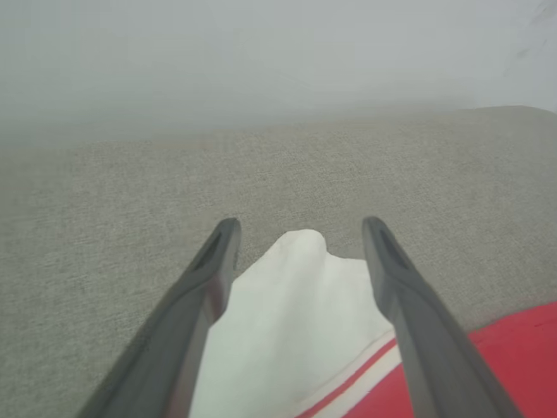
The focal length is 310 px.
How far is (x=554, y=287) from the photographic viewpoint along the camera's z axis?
24.3 centimetres

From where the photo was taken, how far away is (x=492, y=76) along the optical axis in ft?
1.765

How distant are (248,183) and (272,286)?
0.095m

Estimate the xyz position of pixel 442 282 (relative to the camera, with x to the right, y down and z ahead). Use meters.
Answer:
(0.126, 0.056, 0.228)

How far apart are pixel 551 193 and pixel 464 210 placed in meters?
0.150

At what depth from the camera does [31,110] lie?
14.51 inches

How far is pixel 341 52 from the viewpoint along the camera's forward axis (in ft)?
1.370

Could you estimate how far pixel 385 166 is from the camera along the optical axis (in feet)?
0.997

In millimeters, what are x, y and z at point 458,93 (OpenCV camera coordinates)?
(340, -221, 550)

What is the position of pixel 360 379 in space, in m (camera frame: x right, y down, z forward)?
(0.048, 0.101, 0.181)

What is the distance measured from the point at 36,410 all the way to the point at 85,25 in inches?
12.88

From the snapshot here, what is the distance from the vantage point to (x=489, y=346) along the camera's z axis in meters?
0.201

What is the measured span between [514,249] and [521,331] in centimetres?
8.0

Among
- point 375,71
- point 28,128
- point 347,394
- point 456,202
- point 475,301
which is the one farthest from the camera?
point 375,71

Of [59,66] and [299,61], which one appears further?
[299,61]

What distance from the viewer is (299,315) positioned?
0.197 metres

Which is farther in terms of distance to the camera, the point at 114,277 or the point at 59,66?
the point at 59,66

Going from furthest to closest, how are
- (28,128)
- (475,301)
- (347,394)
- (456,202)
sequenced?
(28,128)
(456,202)
(475,301)
(347,394)

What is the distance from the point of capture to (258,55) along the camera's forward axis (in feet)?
1.276

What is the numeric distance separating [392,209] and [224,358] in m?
0.179

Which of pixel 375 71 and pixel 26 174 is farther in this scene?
pixel 375 71

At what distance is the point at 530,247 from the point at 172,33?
1.390ft

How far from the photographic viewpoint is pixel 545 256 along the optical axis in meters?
0.263
